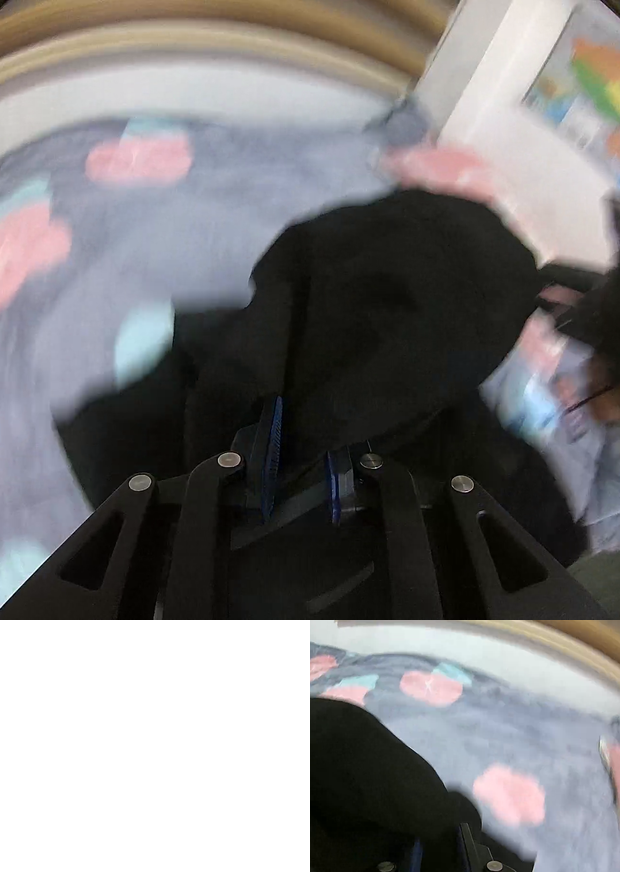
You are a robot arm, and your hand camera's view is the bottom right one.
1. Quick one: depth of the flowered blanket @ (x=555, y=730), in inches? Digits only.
23.9
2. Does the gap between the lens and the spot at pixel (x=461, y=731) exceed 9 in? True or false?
True
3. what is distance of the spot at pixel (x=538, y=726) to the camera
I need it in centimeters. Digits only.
60.6
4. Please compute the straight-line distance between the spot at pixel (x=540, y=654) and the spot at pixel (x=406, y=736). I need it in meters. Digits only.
0.520
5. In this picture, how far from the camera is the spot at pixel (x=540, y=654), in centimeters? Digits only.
60.9
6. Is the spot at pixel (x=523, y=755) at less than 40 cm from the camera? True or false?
False
